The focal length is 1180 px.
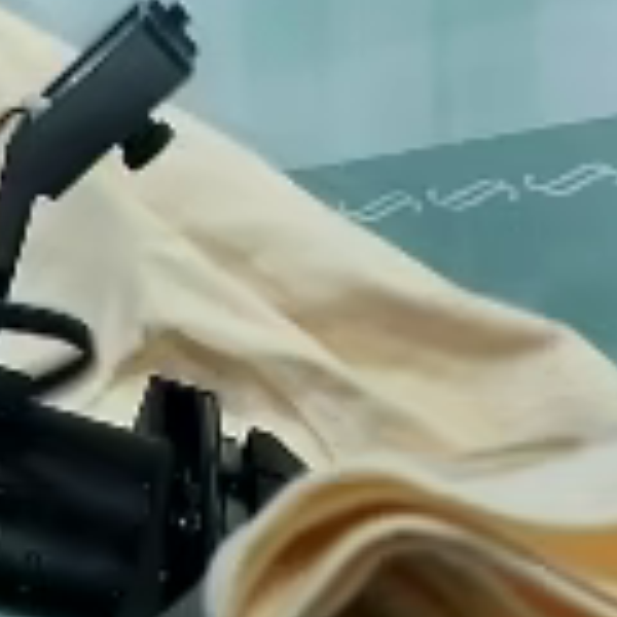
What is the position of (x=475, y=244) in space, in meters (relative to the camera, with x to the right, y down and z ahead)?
(0.057, -0.022, 0.409)

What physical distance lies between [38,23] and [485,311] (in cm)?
24.9

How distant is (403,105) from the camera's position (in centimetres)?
43.0

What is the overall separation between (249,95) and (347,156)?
0.052 m

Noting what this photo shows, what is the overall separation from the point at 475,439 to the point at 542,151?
0.099 metres

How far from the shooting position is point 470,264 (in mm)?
409

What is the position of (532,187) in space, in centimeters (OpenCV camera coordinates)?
(7.4, -4.0, 40.3)

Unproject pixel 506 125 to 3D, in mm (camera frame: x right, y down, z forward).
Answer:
(67, -62, 411)

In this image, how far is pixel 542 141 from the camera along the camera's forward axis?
404 mm

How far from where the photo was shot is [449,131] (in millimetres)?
420

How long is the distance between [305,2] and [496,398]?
171 mm

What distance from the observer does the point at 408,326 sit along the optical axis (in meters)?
0.399

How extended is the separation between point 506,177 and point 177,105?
144 millimetres

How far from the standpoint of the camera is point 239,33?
468mm

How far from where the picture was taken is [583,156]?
1.299ft

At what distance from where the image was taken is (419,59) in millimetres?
430

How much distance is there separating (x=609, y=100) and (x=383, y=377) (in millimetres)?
116

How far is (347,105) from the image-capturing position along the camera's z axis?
0.442 meters
